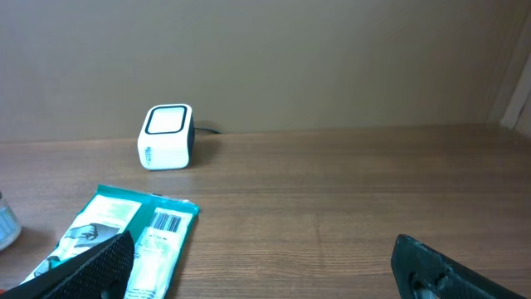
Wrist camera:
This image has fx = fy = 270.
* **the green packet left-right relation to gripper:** left
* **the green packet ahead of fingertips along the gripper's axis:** 20.3 cm
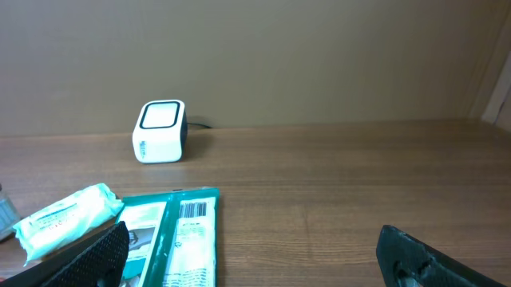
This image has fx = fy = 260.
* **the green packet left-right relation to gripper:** left
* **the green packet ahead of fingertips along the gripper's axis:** 18.9 cm
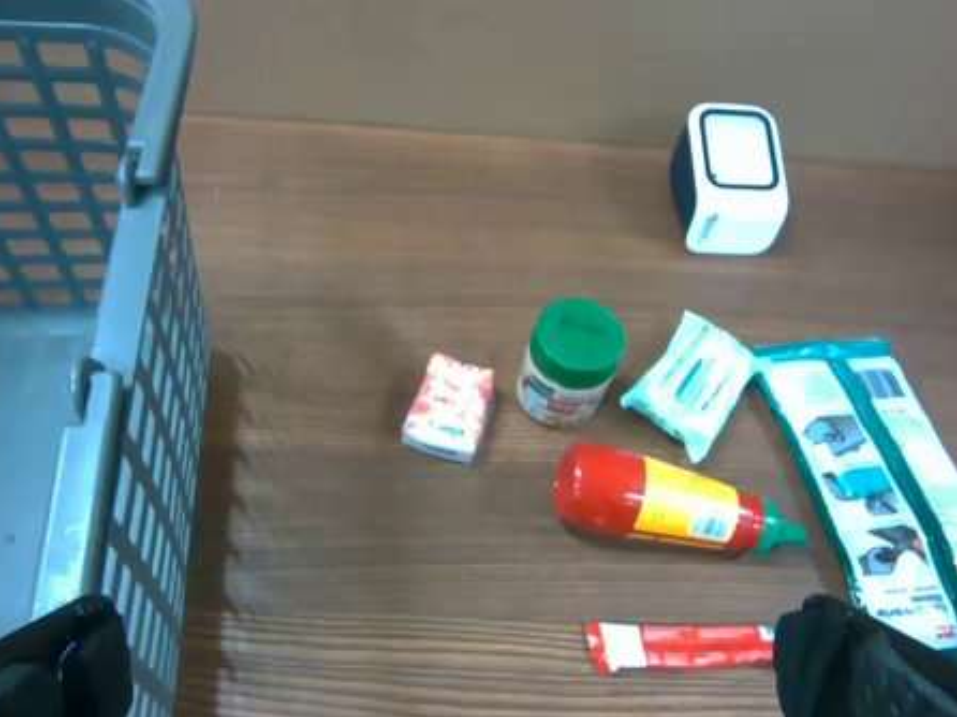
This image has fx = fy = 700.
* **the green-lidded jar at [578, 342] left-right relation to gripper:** right
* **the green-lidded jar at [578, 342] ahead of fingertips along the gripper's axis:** 38.5 cm
